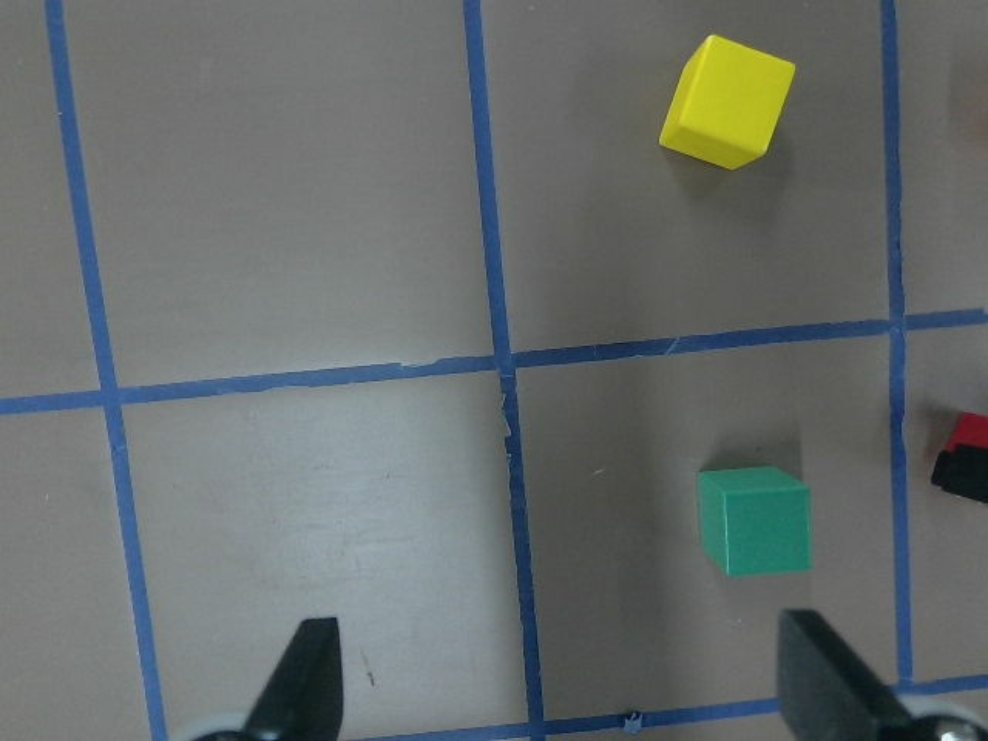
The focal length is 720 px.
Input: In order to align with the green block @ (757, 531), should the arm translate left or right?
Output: Right
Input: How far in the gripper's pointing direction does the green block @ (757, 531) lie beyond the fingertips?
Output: ~23.4 centimetres
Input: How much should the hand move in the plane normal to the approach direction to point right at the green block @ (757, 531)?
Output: Right by 13.0 centimetres, then down by 5.7 centimetres
